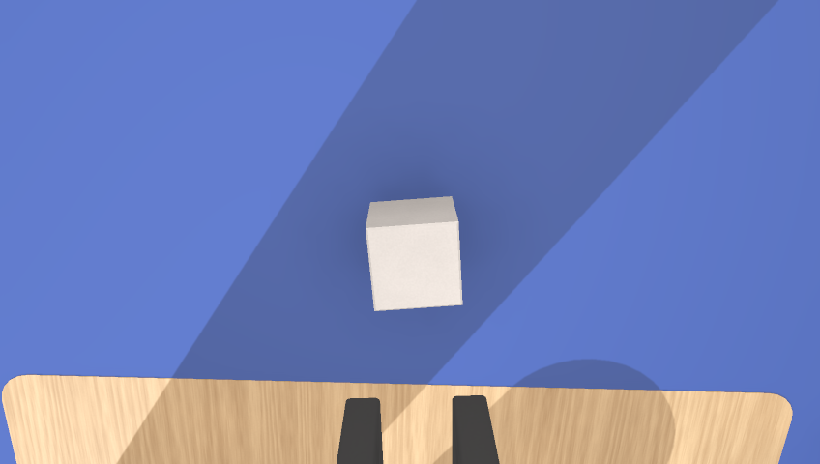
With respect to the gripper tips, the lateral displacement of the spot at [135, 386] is 12 cm to the left.
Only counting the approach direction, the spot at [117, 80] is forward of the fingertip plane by 12 cm.
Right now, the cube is 8 cm from the gripper tips.
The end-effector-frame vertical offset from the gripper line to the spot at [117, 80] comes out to 6 cm up.
